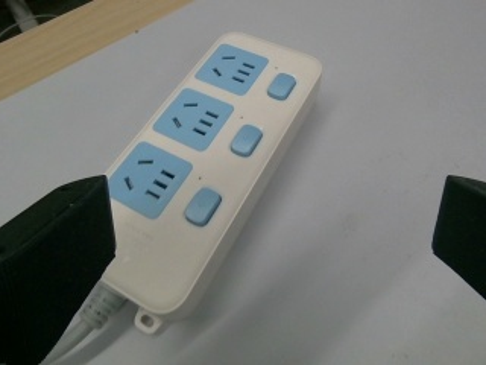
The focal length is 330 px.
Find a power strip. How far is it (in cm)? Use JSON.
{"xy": [189, 174], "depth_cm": 16.5}
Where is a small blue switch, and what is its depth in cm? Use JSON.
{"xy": [205, 201], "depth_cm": 15.6}
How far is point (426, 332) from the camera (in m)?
0.15
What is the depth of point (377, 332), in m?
0.15
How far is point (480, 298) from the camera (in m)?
0.16
